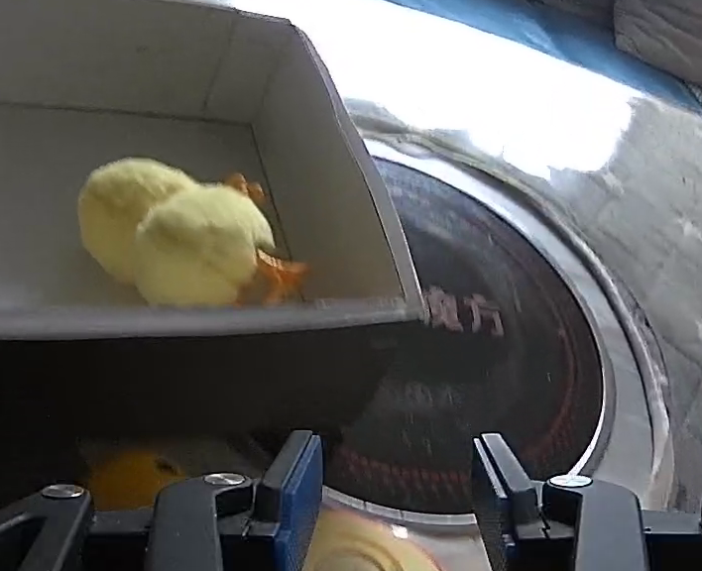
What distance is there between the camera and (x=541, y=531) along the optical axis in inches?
3.99

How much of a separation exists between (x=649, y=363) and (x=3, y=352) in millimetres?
332

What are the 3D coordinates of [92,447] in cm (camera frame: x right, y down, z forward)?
(-9.1, 5.7, 24.2)

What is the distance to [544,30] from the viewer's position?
171.0 centimetres

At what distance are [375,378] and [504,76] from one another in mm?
391

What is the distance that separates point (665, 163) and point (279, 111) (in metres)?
0.38

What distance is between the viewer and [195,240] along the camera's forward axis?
24.1cm

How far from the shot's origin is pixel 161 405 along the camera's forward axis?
0.770 ft

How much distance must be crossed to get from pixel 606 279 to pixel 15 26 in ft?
1.17

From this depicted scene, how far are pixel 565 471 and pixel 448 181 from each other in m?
0.20

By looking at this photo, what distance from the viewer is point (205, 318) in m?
0.21

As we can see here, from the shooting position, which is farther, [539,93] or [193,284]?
[539,93]

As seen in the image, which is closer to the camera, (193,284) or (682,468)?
(193,284)

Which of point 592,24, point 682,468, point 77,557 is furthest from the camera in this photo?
point 592,24

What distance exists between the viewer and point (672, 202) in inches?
21.08

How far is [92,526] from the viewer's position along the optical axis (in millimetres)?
91

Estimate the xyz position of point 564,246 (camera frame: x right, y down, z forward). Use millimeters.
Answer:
(132, -24, 441)

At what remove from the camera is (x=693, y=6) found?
1829mm

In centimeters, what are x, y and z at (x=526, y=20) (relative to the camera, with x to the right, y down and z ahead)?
(42.8, -65.8, 170.3)

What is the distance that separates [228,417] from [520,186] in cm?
28.1

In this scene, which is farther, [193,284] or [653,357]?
[653,357]

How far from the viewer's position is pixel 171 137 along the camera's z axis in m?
0.36

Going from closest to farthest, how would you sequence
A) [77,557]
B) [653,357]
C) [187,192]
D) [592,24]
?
[77,557] → [187,192] → [653,357] → [592,24]
